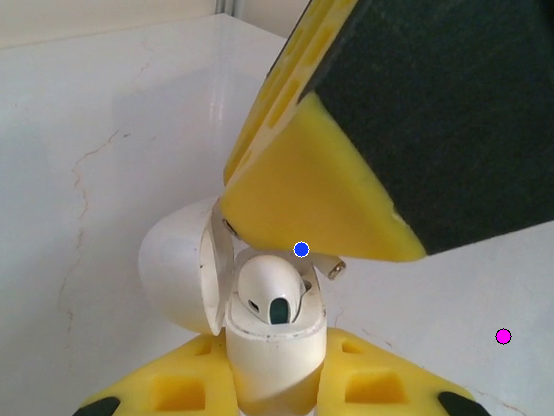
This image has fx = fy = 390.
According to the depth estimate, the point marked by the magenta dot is 262 millimeters from the camera.
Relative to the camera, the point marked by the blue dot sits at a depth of 78 millimeters.
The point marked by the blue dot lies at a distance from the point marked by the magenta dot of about 251 millimeters.
